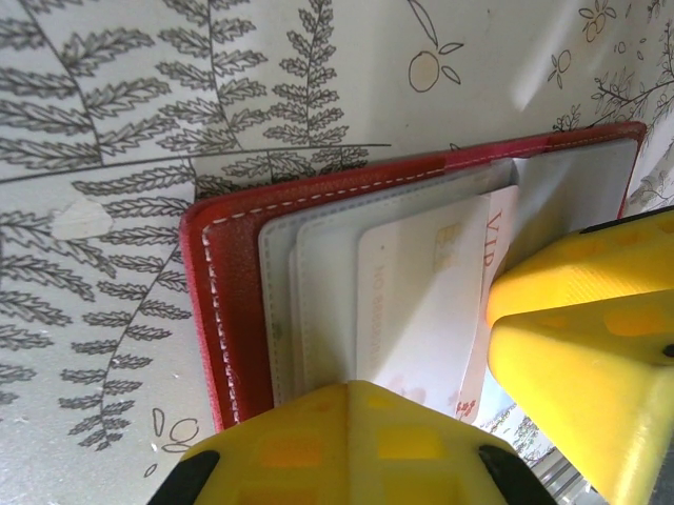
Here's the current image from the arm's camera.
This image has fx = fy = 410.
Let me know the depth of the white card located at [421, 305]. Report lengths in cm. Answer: Close to 10.0 cm.
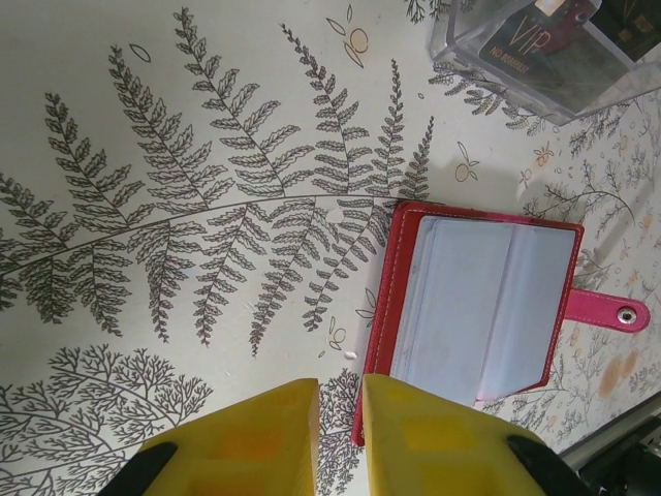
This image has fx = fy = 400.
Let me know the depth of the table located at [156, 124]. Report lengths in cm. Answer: Close to 10.3 cm.
